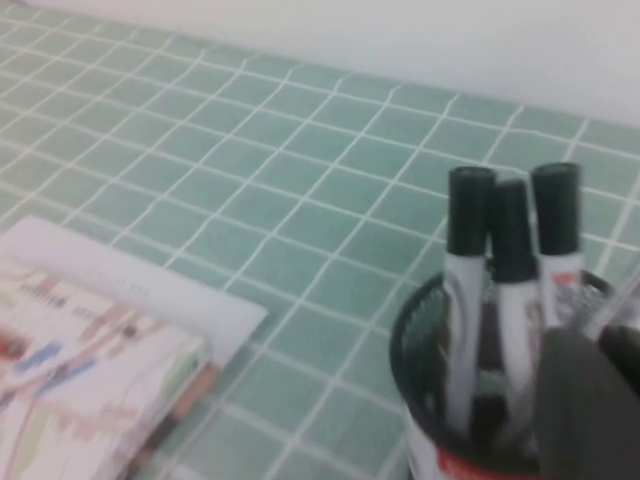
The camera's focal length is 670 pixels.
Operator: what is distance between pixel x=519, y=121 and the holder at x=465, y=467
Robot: A straight line from pixel x=519, y=121 to the holder at x=465, y=467 would be 32.9 centimetres long.
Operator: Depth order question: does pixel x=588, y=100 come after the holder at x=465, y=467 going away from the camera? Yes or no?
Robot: Yes.
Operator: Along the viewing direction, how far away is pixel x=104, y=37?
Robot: The z-distance from the camera to pixel x=104, y=37 is 70.6 centimetres.
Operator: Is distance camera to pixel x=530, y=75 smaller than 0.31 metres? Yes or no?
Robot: No.
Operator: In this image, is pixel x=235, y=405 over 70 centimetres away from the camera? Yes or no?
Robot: No.
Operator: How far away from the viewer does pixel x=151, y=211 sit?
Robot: Pixel x=151, y=211 has a depth from the camera of 48.4 centimetres.
